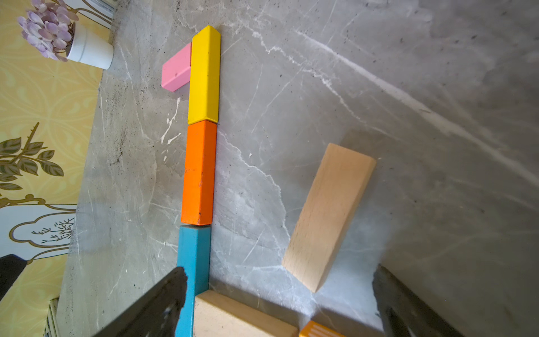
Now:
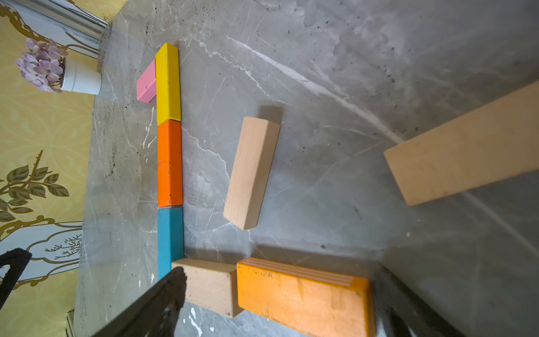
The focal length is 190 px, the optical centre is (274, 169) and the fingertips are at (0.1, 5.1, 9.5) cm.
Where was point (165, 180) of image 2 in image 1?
[194, 193]
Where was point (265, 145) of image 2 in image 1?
[361, 188]
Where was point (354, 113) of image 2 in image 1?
[516, 175]
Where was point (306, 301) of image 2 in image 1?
out of view
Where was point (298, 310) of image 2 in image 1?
out of view
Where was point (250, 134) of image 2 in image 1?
[338, 170]
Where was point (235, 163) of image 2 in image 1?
[308, 201]
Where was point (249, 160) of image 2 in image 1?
[333, 204]
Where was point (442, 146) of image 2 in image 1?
out of view
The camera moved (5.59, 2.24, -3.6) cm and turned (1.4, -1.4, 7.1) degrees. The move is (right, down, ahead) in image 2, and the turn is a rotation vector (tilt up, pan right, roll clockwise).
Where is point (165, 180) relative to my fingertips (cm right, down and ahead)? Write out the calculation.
Same point in image 1: (194, 193)
Lens distortion: small
Without the rotation = (194, 193) rotated by (-1.4, 1.4, -7.1) degrees = (203, 207)
Shift in x = 203 - 165 = 38 px
Pixels from centre = 203 - 274 = -71 px
Depth = (focal length * move right - pixels from centre * move ahead) / shift = (190 * 5.59 - (-71) * (-3.6)) / 38 = (1062.1 - 255.6) / 38 = 806.5 / 38 = 21.2 cm
Right of the camera = (x - centre x) * depth / focal length = (165 - 274) * 21.2 / 190 = -12.2 cm
Down from the camera = (y - centre y) * depth / focal length = (180 - 169) * 21.2 / 190 = 1.2 cm
Offset = (right, down, depth) - fingertips = (-12.2, 1.2, 21.2) - (0.1, 5.1, 9.5) = (-12.3, -3.9, 11.7) cm
If I closed now, would that point be between the fingertips? no
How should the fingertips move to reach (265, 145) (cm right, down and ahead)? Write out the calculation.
Same point in image 1: (361, 188)
Lens distortion: small
Without the rotation = (361, 188) rotated by (-1.4, 1.4, -7.1) degrees = (369, 182)
Shift in x = 369 - 265 = 104 px
Pixels from centre = 369 - 274 = 95 px
Depth = (focal length * move right - pixels from centre * move ahead) / shift = (190 * 5.59 - 95 * (-3.6)) / 104 = (1062.1 - (-342)) / 104 = 1404.1 / 104 = 13.5 cm
Right of the camera = (x - centre x) * depth / focal length = (265 - 274) * 13.5 / 190 = -0.6 cm
Down from the camera = (y - centre y) * depth / focal length = (145 - 169) * 13.5 / 190 = -1.7 cm
Offset = (right, down, depth) - fingertips = (-0.6, -1.7, 13.5) - (0.1, 5.1, 9.5) = (-0.7, -6.8, 4.0) cm
If I closed now, would that point be between the fingertips? no
